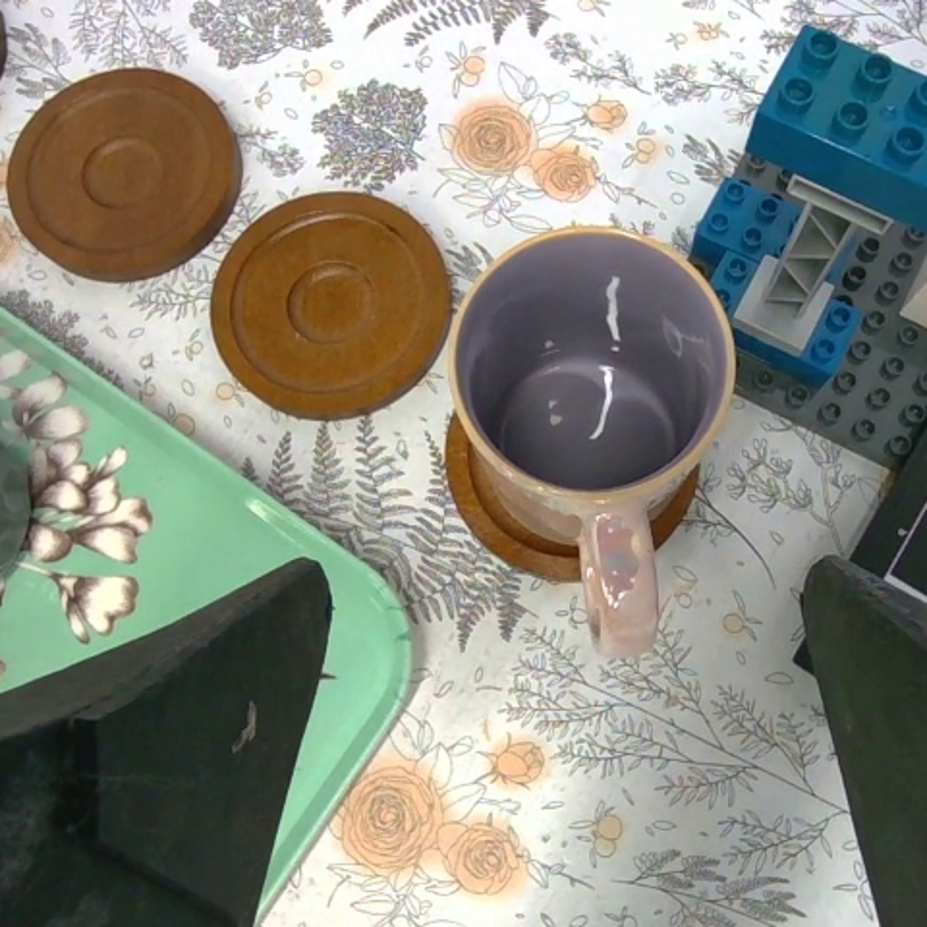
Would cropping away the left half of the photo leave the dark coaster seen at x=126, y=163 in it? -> no
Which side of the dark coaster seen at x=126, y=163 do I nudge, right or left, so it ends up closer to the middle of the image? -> left
